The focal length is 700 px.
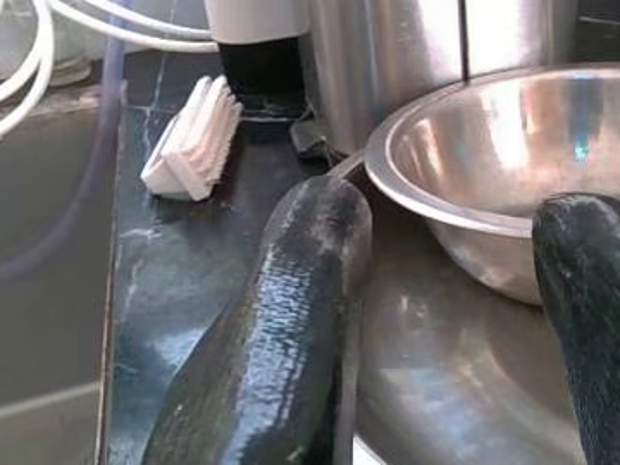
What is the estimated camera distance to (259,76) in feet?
1.233

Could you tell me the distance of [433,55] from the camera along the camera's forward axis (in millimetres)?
250

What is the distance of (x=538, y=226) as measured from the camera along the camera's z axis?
0.098 metres

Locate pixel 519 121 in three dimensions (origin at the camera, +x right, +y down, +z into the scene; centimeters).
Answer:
(7.1, -3.8, 23.1)

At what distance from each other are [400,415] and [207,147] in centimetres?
15.5

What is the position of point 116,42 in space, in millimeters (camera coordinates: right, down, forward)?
(-118, -116, 419)

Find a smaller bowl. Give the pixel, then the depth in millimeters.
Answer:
(603, 148), 219 millimeters

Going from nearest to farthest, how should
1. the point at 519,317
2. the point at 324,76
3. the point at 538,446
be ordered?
the point at 538,446, the point at 519,317, the point at 324,76

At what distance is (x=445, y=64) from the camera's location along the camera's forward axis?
0.825 ft

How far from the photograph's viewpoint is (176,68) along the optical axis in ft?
1.397

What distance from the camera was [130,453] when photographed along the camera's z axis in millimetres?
180

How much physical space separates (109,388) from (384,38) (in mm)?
149

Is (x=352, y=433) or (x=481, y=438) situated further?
(x=481, y=438)

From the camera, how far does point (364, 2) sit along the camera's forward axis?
0.799 feet

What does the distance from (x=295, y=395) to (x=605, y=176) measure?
188 millimetres

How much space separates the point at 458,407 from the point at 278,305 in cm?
12.0

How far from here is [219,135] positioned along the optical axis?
30.0 cm

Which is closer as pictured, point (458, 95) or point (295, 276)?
point (295, 276)
